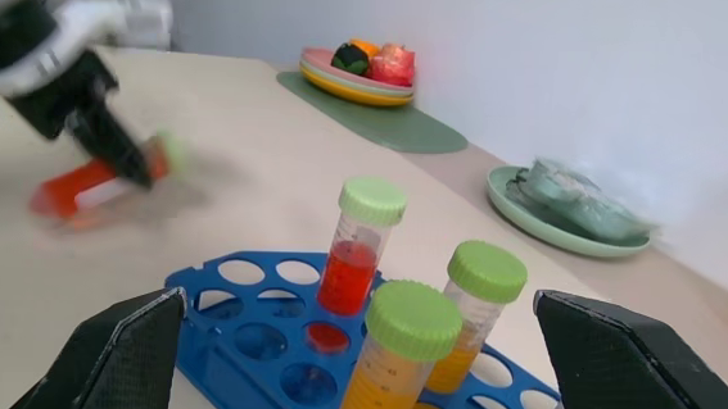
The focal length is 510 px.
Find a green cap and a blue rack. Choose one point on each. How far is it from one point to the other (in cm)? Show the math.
Green cap: pixel (414, 321), depth ≈ 17.7 cm
Blue rack: pixel (248, 355), depth ≈ 26.2 cm
Offset across the image ≈ 7.3 cm
Depth offset = 26.2 - 17.7 = 8.5 cm
Straight-line distance = √(offset across the image² + depth offset²) = √(7.3² + 8.5²) = 11.2 cm
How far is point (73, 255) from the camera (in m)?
0.345
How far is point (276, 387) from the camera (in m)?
0.236
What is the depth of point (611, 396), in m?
0.077
